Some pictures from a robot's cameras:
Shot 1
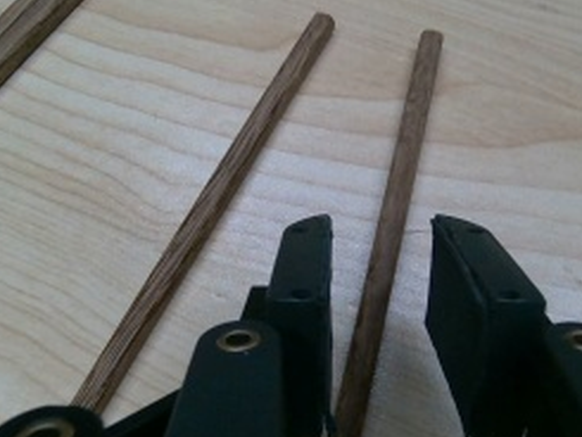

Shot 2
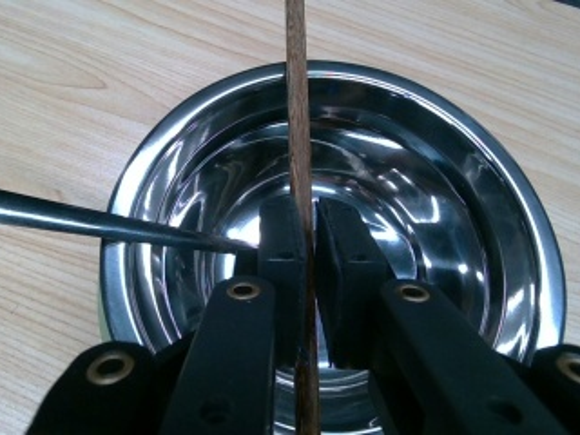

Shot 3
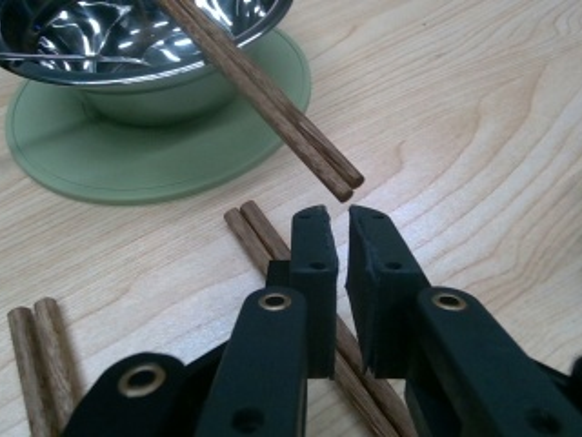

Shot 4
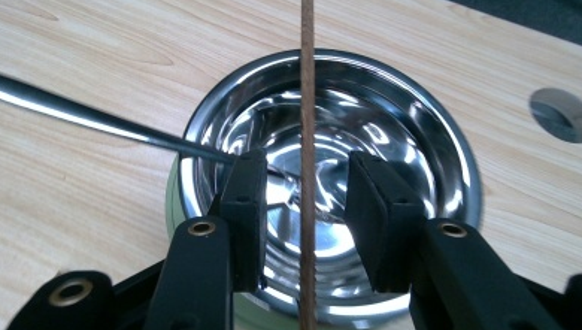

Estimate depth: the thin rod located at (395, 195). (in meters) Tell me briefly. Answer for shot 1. 0.135 m or so.
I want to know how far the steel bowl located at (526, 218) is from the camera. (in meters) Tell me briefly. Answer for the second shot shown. That's 0.128 m.
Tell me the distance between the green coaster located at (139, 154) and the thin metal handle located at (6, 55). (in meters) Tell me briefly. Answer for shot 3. Somewhere around 0.060 m.
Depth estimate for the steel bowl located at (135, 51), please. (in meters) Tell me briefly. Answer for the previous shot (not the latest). It's roughly 0.212 m from the lens.
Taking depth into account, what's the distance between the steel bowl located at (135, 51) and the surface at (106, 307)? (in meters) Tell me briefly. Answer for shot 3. Just about 0.139 m.
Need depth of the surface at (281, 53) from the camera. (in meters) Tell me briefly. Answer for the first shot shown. Depth: 0.164 m.
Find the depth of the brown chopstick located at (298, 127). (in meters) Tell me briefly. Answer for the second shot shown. About 0.113 m from the camera.
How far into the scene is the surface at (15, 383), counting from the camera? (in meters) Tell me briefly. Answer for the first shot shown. The surface at (15, 383) sits about 0.120 m away.
